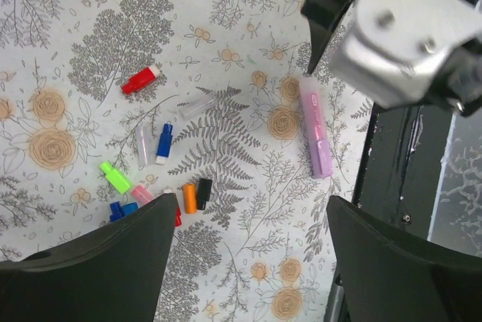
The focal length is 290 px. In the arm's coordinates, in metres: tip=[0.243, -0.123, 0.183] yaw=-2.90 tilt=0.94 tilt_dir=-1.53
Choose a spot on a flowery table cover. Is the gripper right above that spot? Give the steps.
Flowery table cover: pixel (61, 49)
Spot straight below the gripper: (213, 187)
Offset right in the picture ≈ -0.147 m
Offset up in the picture ≈ 0.133 m
Picture right, in the arm's axes = (cos(yaw), sin(yaw)) = (cos(-2.90), sin(-2.90)) = (-0.971, -0.239)
Picture up, in the arm's axes = (-sin(yaw), cos(yaw)) = (0.239, -0.971)
Move = offset right × picture right + offset up × picture up = -0.147 × (-0.971, -0.239) + 0.133 × (0.239, -0.971) = (0.175, -0.094) m
Target = tip + move = (0.243, -0.123) + (0.175, -0.094) = (0.418, -0.217) m
Length of the move = √(0.175² + (-0.094)²) = 0.199 m
Lined up (within 0.02 m)? 0.199 ≥ 0.02, so no
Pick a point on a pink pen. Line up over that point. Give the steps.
Pink pen: pixel (319, 147)
Spot straight below the gripper: (213, 187)
Offset right in the picture ≈ 0.121 m
Offset up in the picture ≈ 0.046 m
Picture right, in the arm's axes = (cos(yaw), sin(yaw)) = (cos(-2.90), sin(-2.90)) = (-0.971, -0.239)
Picture up, in the arm's axes = (-sin(yaw), cos(yaw)) = (0.239, -0.971)
Move = offset right × picture right + offset up × picture up = 0.121 × (-0.971, -0.239) + 0.046 × (0.239, -0.971) = (-0.106, -0.074) m
Target = tip + move = (0.243, -0.123) + (-0.106, -0.074) = (0.137, -0.197) m
Length of the move = √((-0.106)² + (-0.074)²) = 0.129 m
Lined up already (within 0.02 m)? 0.129 ≥ 0.02, so no
